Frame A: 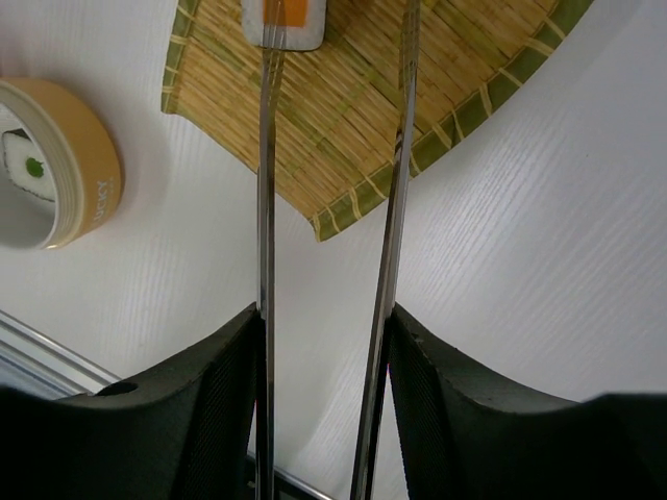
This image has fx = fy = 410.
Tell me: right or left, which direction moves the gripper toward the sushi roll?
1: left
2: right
1
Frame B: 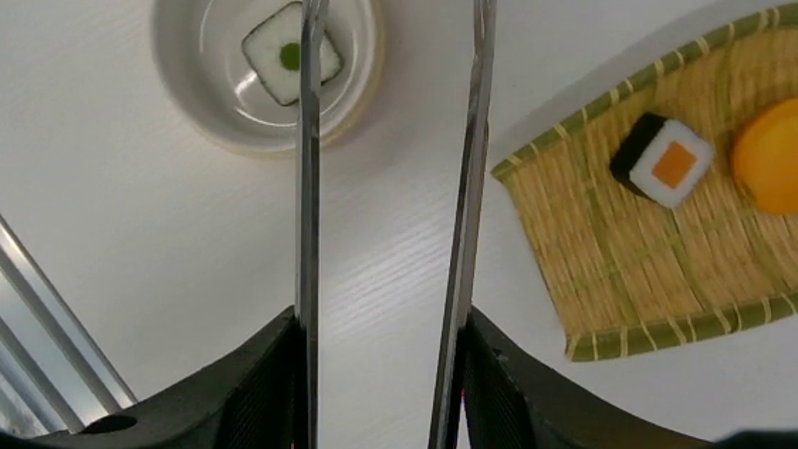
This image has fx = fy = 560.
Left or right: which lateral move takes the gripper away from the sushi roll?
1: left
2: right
1
